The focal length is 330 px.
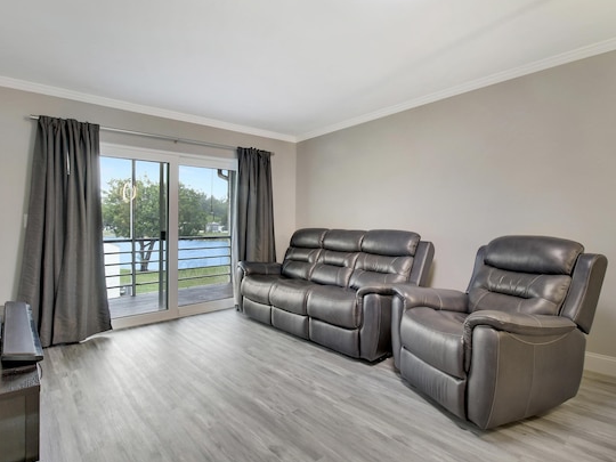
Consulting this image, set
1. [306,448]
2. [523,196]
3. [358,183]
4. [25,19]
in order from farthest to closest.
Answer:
[358,183]
[523,196]
[25,19]
[306,448]

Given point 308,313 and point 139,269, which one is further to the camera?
point 139,269

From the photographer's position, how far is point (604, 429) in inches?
74.7

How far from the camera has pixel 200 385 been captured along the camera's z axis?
2.39 metres

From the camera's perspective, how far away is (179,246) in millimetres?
4080

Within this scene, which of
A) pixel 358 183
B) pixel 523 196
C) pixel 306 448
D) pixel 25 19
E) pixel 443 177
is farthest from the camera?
pixel 358 183

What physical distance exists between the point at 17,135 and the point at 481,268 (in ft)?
14.1

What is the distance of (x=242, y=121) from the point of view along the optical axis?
170 inches

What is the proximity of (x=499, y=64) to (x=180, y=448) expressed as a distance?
3529 mm

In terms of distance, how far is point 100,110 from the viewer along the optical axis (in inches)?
136

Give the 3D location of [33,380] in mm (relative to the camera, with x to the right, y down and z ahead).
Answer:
(-983, 535, 1183)

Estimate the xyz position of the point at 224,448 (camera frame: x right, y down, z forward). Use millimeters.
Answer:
(-438, 1135, 1731)

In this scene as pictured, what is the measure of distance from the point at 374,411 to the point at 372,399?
133mm

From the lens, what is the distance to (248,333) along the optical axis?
3.51 metres

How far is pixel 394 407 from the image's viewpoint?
2122 millimetres

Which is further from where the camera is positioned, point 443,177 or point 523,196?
point 443,177

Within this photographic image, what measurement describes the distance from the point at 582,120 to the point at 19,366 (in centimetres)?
377

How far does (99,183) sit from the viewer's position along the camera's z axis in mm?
3386

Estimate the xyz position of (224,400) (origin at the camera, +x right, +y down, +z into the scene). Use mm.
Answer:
(-551, 1115, 2178)

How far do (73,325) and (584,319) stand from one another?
13.6 ft

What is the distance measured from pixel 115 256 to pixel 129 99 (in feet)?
5.58

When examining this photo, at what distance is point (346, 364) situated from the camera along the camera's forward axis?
2.80 meters

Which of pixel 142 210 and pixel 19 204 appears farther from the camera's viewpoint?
pixel 142 210
